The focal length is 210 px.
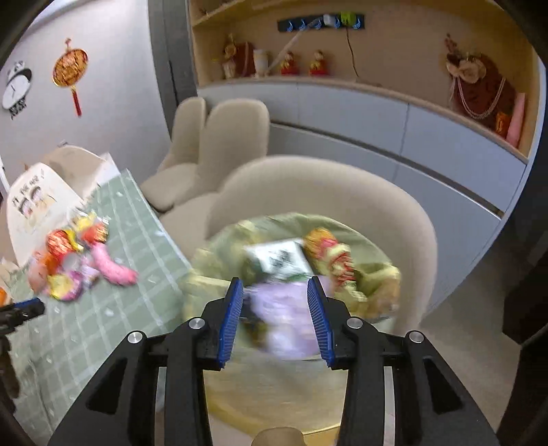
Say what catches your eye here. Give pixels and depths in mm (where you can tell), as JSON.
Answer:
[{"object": "yellow-green bag", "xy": [377, 274], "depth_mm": 213}, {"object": "beige chair", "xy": [343, 185], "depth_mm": 271}, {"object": "lilac wrapper", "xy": [284, 316]}]

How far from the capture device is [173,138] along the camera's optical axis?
1275mm

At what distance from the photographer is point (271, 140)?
0.920m

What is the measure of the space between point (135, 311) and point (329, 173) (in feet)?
1.122

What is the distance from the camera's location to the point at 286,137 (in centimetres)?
85.2

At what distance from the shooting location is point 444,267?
609mm

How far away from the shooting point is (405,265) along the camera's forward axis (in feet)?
0.778

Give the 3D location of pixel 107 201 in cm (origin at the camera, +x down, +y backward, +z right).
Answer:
(-8.7, -47.3, -49.3)

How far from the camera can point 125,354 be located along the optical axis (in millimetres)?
52

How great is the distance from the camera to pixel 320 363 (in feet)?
0.398

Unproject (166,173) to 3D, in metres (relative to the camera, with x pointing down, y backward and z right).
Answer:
(-0.395, -1.281, -0.741)

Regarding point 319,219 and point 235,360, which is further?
point 319,219

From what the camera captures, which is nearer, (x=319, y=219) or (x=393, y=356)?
(x=393, y=356)

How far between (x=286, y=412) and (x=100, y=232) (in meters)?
0.466

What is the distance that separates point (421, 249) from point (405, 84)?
2.605 ft

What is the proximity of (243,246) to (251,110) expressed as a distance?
670 mm

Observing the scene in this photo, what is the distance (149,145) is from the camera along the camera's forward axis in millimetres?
1763

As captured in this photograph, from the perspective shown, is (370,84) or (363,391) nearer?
(363,391)
